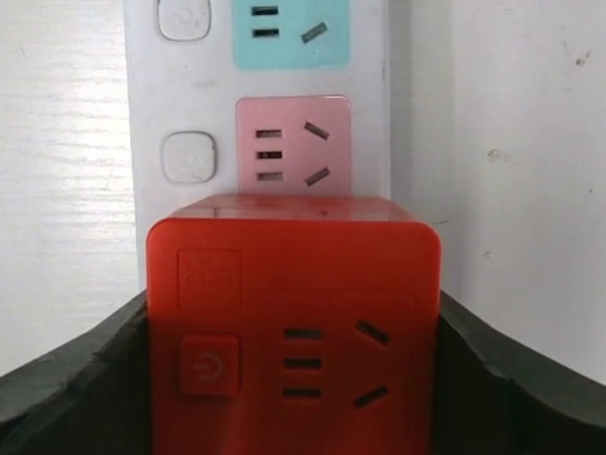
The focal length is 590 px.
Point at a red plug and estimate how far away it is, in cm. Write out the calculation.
Location: (294, 360)
Edge pixels: (151, 343), (434, 349)
Span in pixels = √((434 − 151)² + (349 − 343)²) = 283 px
Actual span ≈ 5.6 cm
Depth = focal length × actual span ÷ span in pixels = 590 × 5.6 ÷ 283 = 11.7 cm
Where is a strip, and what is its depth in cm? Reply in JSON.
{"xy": [253, 48], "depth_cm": 17.0}
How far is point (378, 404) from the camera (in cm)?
11.6
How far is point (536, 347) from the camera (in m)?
0.216
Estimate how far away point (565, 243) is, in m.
0.210
